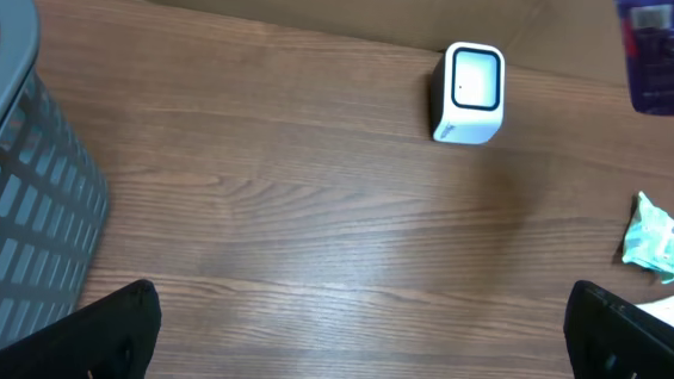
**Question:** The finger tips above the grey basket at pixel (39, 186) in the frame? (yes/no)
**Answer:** No.

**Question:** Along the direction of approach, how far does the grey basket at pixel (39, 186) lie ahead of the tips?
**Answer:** About 17.8 centimeters.

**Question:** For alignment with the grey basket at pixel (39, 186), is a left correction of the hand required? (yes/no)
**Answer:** yes

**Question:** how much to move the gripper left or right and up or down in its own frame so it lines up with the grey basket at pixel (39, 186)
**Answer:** Left: 23.5 centimeters; down: 6.7 centimeters.

